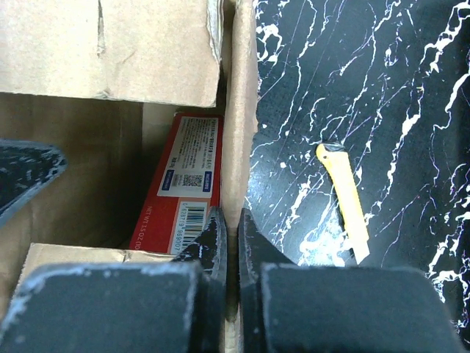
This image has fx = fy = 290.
[request] aim check on the red pack, tolerance 1.7 centimetres
[reply] no
[request] For the next grasp on the box near (x=108, y=62), shift left or shift right?
[reply] left
[request] Need the left-right offset of the yellow cutter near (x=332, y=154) wrt the fingertips. Answer in centimeters. Just the number. Count right as positive.
[reply] 11.0
[request] How far does the TCP still need to travel forward to reach the level of the yellow cutter (centimeters)? Just the number.
[reply] 15.1
[request] Moving forward 3 centimetres along where it's aimed, does the hand stay short of the box near (x=108, y=62)?
[reply] no
